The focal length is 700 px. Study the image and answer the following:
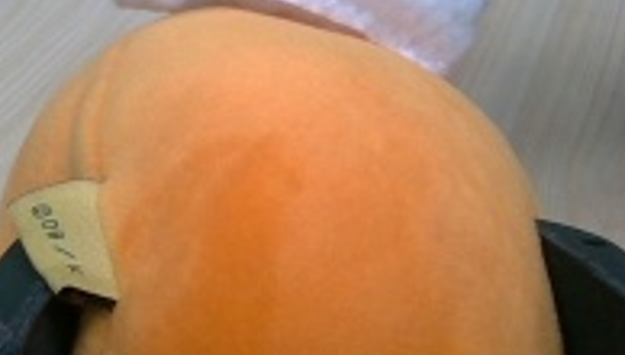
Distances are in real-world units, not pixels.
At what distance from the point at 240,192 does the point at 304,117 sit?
1.3 centimetres

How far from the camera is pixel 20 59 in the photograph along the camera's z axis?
301 mm

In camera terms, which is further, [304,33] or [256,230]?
[304,33]

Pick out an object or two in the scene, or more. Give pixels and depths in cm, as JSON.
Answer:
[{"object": "yellow tag", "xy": [62, 233], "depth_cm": 7.7}]

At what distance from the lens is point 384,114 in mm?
87

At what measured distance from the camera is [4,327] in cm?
6.5

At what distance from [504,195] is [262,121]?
0.033 meters

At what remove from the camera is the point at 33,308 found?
6.9 centimetres

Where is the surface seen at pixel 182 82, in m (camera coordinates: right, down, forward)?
(-0.016, -0.012, 0.087)

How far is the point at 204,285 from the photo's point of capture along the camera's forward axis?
2.80 inches

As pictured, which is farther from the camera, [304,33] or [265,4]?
[265,4]

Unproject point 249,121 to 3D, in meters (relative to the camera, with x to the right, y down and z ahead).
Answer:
(-0.007, -0.006, 0.081)

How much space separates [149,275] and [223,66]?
2.9 cm

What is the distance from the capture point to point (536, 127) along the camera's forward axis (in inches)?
9.77

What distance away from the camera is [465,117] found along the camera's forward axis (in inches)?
3.81

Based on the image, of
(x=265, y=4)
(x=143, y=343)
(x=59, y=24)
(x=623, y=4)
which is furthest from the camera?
(x=59, y=24)

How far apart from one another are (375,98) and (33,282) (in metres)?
0.046

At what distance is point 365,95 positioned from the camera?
0.088 meters
